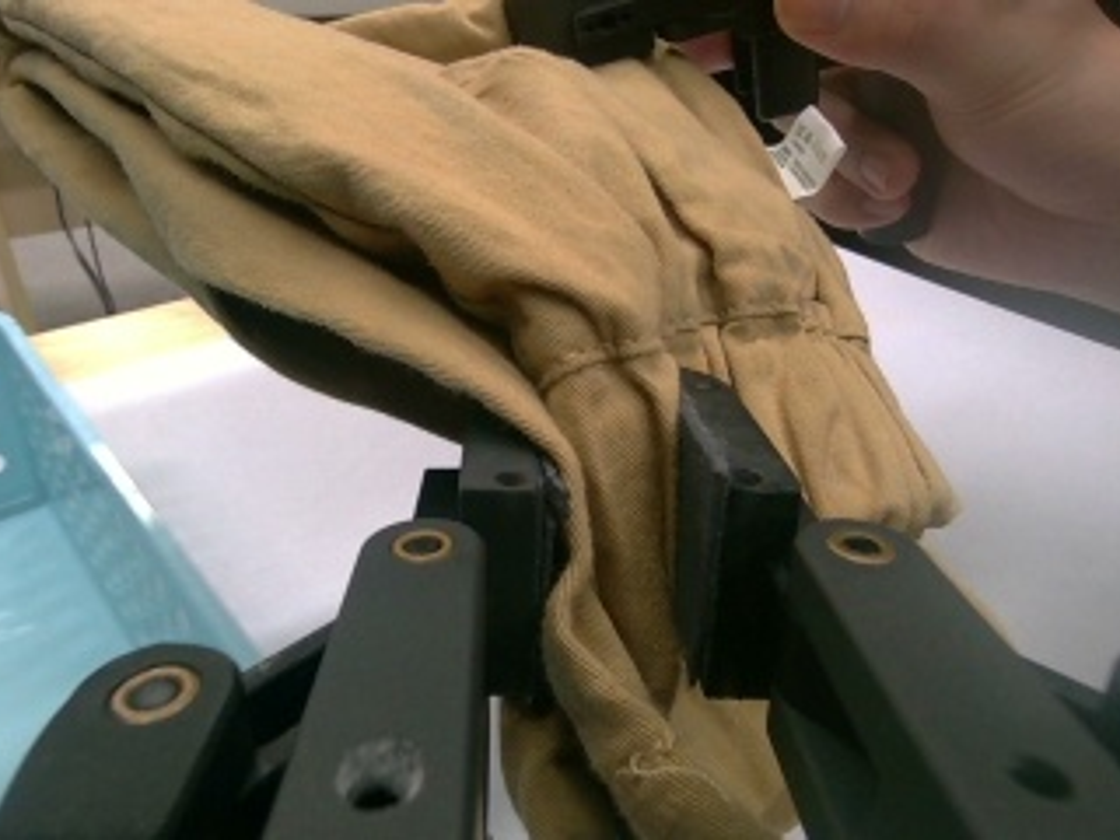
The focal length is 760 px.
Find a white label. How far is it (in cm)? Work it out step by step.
Position in the image: (810, 148)
Endpoints: (784, 133), (829, 178)
Size in pixels = √((829 - 784)² + (178 - 133)²) = 64 px
True size ≈ 2.1 cm
Distance from the camera = focal length × true size / size in pixels = 760 × 2.1 / 64 = 24.9 cm
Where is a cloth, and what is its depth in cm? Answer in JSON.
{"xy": [530, 264], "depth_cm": 9.6}
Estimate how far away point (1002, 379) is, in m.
0.468
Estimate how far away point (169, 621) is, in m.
0.205
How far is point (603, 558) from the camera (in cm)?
9.7
